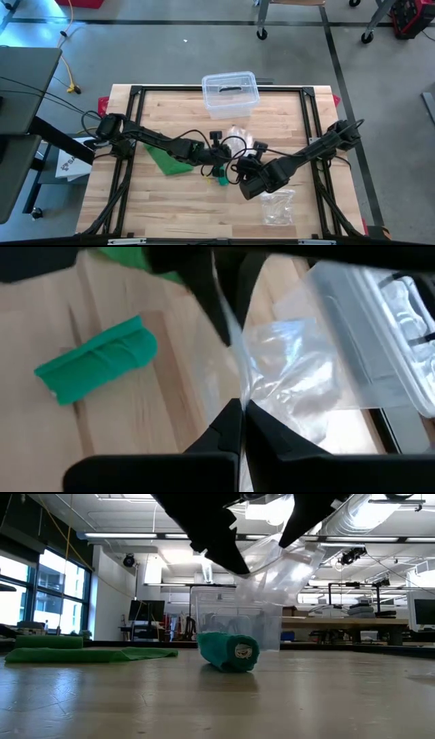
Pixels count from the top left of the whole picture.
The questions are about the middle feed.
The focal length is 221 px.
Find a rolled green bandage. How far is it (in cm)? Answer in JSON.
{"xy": [95, 358], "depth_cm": 19.9}
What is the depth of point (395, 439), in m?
0.45
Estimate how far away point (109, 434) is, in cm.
21.9
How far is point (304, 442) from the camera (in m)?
0.06
